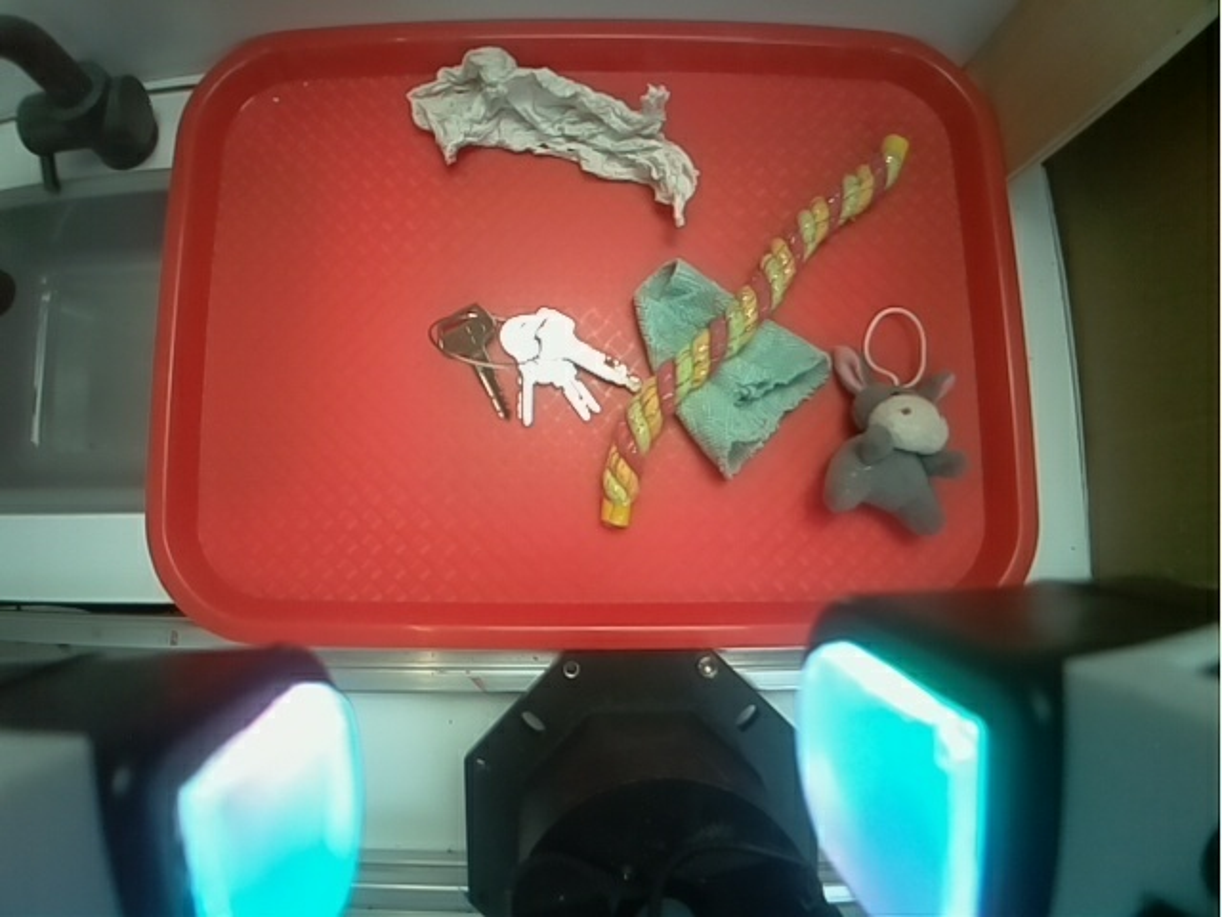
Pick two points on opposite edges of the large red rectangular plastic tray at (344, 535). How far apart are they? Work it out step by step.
Real span ~ 40.8 cm
Opposite edges: (159, 336), (1020, 336)
Span in the image = 1020 - 159 = 861 px
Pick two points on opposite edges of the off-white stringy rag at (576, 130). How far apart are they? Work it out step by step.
Real span ~ 14.1 cm
Opposite edges: (417, 87), (691, 162)
Span in the image = sqrt((691 - 417)**2 + (162 - 87)**2) = 284 px
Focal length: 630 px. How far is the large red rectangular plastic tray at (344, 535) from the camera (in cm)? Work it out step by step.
Depth = focal length * real span / span in the image = 630 * 40.8 / 861 = 29.9 cm
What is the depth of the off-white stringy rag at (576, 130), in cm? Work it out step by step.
Depth = focal length * real span / span in the image = 630 * 14.1 / 284 = 31.3 cm
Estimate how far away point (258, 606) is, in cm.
28.2
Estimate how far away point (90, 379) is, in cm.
29.9
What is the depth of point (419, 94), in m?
0.30
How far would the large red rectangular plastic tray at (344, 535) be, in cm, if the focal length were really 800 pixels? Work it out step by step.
Depth = focal length * real span / span in the image = 800 * 40.8 / 861 = 37.9 cm
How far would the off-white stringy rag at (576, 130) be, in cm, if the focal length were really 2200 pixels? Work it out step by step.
Depth = focal length * real span / span in the image = 2200 * 14.1 / 284 = 109.2 cm
